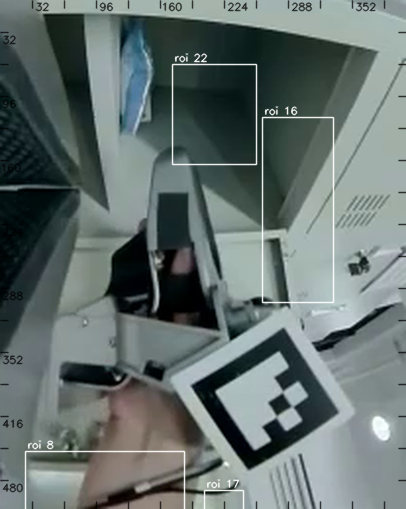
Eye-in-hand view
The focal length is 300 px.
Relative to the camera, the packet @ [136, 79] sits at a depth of 28 cm.
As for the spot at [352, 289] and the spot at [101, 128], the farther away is the spot at [352, 289].
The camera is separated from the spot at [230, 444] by 13 cm.
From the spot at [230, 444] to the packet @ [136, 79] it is 32 cm.
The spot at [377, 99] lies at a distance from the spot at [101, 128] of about 27 cm.
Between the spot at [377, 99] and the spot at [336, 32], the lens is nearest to the spot at [336, 32].
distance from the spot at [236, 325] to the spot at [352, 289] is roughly 58 cm
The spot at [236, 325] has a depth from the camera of 16 cm.
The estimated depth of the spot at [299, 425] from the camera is 13 cm.
